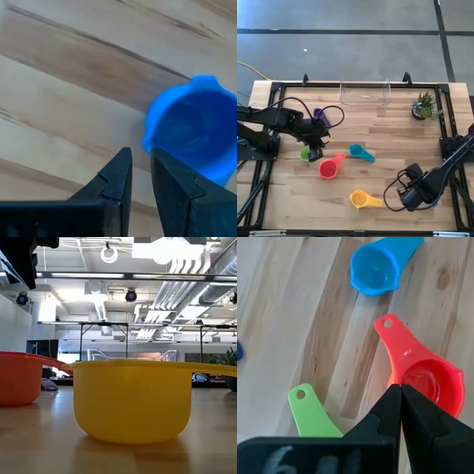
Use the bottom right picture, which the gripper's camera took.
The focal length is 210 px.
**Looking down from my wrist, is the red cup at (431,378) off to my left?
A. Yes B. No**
B.

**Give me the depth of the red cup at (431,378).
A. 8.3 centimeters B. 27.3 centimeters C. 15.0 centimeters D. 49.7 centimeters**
B.

